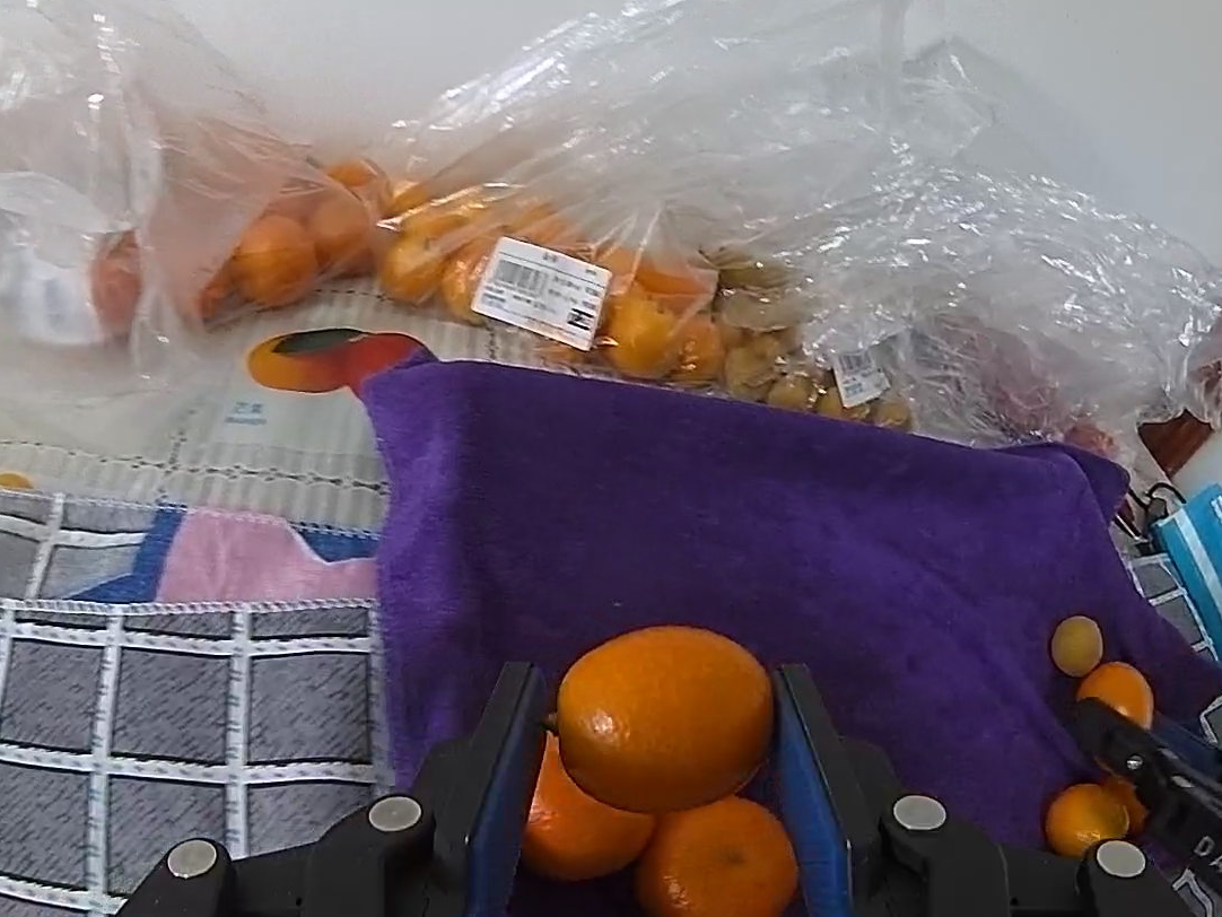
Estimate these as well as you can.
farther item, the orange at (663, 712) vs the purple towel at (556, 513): purple towel
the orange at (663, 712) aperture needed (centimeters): 3.4
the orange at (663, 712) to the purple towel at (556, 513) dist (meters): 0.139
